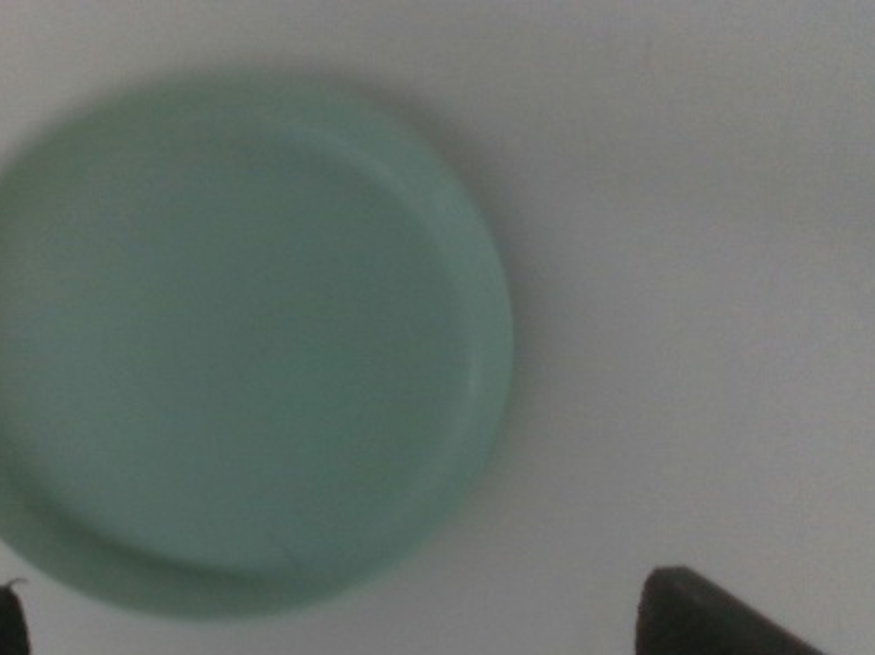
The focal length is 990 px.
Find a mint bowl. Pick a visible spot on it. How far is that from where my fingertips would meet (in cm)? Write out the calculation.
Where the fingertips would meet: at (335, 653), depth ≈ 11.9 cm
Mint bowl: at (218, 362), depth ≈ 33.0 cm
Forward = object depth − fingertip depth = 33.0 − 11.9 = 21.1 cm
Right of the fingertips ≈ -3.2 cm
Down from the fingertips ≈ -4.2 cm
Straight-line distance = √(forward² + right² + down²) = √(21.1² + (-3.2)² + (-4.2)²) = 21.8 cm
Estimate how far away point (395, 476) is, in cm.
32.2
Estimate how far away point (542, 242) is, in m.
0.345
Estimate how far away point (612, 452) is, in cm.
32.8
